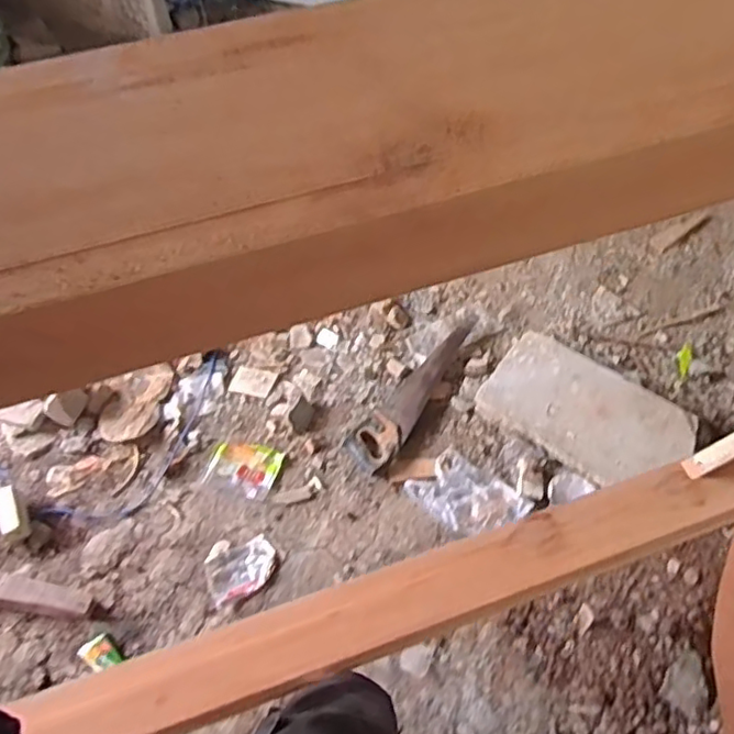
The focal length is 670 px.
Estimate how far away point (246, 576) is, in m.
1.452
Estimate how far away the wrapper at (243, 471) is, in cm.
160.0
